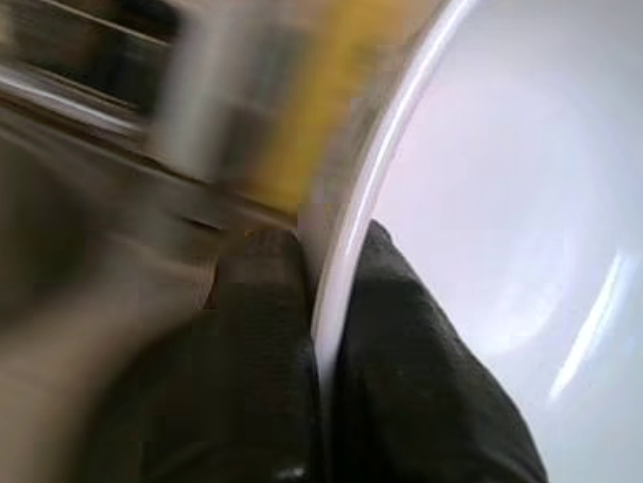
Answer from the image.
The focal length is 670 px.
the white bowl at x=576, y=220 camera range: 5.8 in
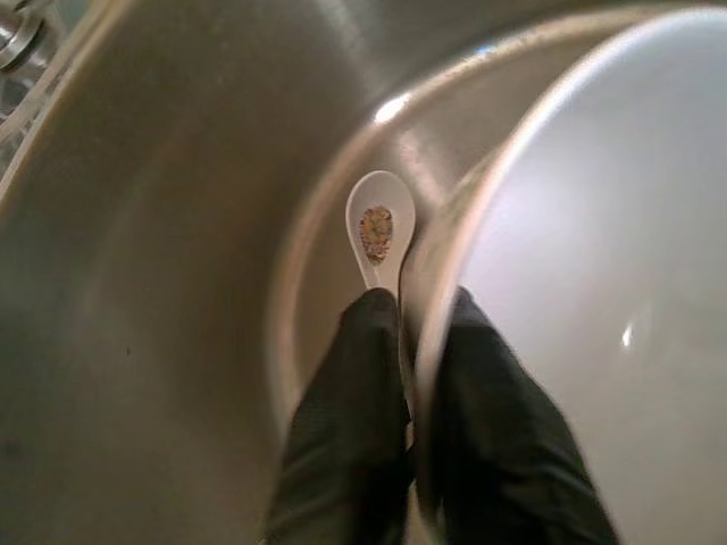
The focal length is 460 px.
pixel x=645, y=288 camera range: 4.9 in
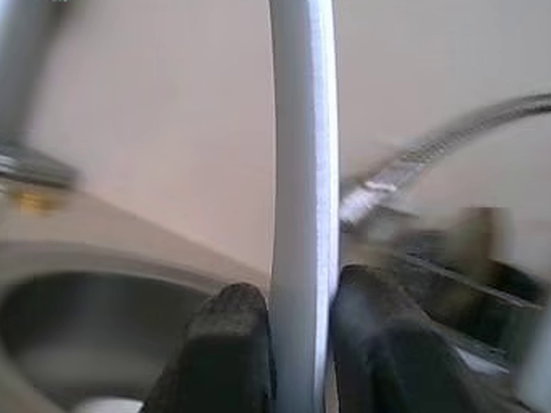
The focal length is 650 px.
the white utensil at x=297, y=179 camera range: 3.5 in
